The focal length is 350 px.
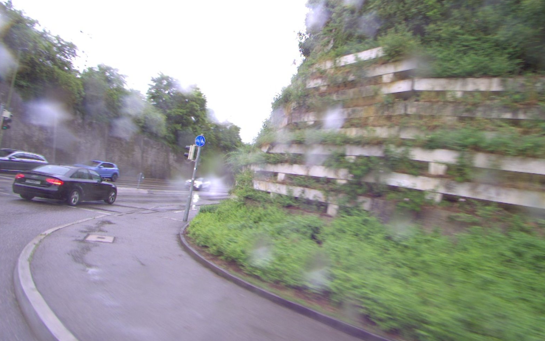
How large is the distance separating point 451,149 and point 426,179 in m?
0.74

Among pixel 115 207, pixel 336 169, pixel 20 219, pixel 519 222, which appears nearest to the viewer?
pixel 519 222

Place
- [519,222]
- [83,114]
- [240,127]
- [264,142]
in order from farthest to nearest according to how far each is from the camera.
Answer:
[240,127], [83,114], [264,142], [519,222]

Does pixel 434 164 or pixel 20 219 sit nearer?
pixel 434 164

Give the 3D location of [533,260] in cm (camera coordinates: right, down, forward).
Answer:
(378, 125, 473)

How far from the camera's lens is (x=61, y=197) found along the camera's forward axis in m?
12.0

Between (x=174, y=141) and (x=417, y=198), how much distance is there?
46.1 meters

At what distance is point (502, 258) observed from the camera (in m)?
5.02

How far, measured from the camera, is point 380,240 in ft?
20.1

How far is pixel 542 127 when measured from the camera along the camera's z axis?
19.9ft

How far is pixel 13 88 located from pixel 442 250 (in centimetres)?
3091

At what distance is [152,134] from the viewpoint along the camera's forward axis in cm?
4460

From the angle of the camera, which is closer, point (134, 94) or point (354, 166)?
point (354, 166)

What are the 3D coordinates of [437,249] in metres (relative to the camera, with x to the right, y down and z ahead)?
(2.69, 1.24, 5.43)

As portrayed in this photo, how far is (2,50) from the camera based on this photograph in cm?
2537

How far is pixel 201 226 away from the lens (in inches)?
331

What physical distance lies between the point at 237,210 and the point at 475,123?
21.5 ft

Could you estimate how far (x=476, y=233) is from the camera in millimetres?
5628

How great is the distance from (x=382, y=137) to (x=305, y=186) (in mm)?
2297

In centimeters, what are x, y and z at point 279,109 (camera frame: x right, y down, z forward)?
(30, -226, 1358)

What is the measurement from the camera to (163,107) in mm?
51607

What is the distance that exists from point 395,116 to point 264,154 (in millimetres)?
4391

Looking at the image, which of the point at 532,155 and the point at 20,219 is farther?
the point at 20,219
